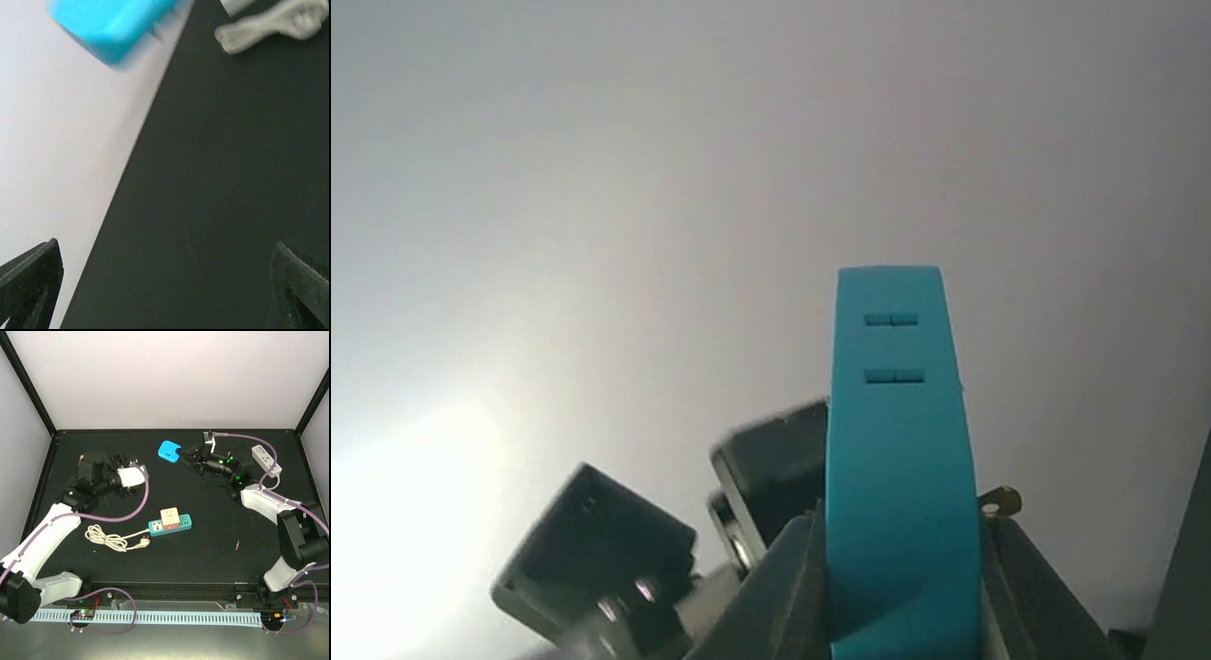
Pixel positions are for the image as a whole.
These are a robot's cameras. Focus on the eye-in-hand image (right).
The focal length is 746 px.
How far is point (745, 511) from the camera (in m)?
0.241
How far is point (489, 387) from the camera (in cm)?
73.0
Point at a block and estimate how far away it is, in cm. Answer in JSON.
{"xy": [895, 463], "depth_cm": 8.3}
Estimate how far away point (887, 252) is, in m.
0.710
